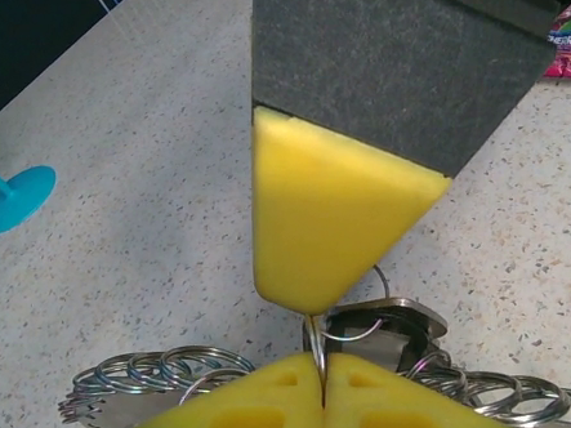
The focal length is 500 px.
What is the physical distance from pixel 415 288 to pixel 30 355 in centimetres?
23.5

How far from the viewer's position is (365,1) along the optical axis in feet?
0.276

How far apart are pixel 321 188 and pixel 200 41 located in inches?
18.16

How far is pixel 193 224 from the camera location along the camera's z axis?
33.2cm

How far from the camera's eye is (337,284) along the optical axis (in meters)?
0.093

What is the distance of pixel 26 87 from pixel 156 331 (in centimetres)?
44.7

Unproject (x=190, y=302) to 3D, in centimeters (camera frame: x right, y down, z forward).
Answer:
(-5.4, 5.0, 29.1)

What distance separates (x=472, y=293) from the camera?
22.7 centimetres

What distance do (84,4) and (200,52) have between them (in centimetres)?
25.5

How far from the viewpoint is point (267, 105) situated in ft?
0.269

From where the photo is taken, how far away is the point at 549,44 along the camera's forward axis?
0.280 ft

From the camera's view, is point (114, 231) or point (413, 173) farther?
point (114, 231)

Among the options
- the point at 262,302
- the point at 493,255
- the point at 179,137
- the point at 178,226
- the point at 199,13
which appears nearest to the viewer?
the point at 493,255

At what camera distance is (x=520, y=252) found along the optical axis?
230 millimetres

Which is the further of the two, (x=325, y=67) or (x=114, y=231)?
(x=114, y=231)

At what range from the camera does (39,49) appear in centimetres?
60.8

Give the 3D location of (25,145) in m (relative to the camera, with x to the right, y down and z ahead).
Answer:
(-0.254, -0.068, 0.504)

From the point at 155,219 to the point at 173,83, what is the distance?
6.83 inches

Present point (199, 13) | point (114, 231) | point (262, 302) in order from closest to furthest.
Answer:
point (262, 302), point (114, 231), point (199, 13)

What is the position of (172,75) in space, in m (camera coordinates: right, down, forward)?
(-0.107, -0.132, 0.481)

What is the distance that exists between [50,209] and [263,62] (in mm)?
375

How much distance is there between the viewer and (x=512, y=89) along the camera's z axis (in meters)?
0.084

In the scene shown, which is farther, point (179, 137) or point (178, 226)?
point (179, 137)
